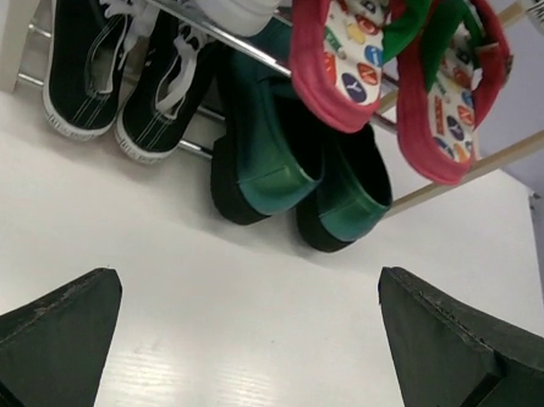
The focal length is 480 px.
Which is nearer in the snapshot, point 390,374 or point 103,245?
point 103,245

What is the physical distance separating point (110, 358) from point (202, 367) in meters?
0.09

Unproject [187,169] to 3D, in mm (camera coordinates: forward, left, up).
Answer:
(541, 95, 38)

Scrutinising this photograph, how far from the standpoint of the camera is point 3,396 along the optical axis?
3.31 inches

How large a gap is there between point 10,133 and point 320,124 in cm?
31.0

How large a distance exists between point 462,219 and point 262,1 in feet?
1.91

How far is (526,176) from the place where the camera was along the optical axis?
979 millimetres

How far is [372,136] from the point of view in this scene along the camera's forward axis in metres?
0.55

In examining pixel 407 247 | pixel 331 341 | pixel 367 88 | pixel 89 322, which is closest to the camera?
pixel 89 322

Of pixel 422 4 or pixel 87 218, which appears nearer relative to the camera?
pixel 422 4

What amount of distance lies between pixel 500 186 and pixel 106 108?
0.76 m

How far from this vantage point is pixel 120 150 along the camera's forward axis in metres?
0.50

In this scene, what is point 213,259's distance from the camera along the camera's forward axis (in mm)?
518

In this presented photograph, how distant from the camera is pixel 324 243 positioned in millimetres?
550

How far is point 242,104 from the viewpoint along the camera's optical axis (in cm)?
50.1

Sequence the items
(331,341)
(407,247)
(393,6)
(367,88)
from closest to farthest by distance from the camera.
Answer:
1. (367,88)
2. (393,6)
3. (331,341)
4. (407,247)

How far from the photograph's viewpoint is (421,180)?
782 millimetres

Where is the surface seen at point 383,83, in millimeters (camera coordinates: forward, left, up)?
(480, -110, 118)

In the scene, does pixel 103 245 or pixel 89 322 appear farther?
pixel 103 245

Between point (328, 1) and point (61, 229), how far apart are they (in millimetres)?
309

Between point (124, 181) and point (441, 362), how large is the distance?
442 mm

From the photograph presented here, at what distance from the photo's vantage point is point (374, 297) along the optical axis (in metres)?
0.63

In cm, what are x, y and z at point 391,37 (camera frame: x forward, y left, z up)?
(43.0, -10.6, 14.7)
